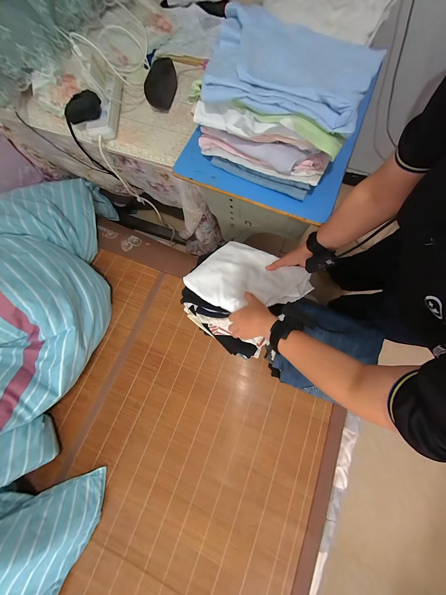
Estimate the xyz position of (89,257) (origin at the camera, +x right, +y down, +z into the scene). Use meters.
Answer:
(-0.507, -0.162, 0.853)

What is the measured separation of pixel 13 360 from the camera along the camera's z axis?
676 mm

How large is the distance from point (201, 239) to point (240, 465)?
82.1cm

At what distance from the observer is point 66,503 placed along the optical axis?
0.651 metres

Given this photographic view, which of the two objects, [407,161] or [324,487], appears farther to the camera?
[324,487]

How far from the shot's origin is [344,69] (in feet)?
1.185

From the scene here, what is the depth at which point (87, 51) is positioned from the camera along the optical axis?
0.553 meters

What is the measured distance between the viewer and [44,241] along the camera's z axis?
0.752 meters

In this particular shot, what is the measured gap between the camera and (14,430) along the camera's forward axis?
652 millimetres

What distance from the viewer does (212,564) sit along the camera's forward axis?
624mm

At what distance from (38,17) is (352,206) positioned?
35.81 inches

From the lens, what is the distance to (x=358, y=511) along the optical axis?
102.8 cm

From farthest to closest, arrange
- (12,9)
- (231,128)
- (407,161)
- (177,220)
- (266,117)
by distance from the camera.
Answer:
(177,220) > (12,9) > (231,128) > (266,117) > (407,161)

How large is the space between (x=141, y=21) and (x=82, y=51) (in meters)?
0.299

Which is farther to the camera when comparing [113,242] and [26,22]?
[113,242]

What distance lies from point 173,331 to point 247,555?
0.652 meters

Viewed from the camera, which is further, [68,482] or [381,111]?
[381,111]

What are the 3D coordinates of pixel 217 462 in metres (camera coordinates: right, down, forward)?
(-0.010, 0.491, 0.673)

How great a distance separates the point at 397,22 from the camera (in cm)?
65.3

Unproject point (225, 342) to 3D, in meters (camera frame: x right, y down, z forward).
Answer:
(0.014, 0.136, 0.678)

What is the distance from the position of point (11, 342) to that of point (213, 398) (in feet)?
2.041

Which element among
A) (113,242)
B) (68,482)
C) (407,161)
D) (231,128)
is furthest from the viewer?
(113,242)

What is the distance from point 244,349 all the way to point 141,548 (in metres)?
0.619
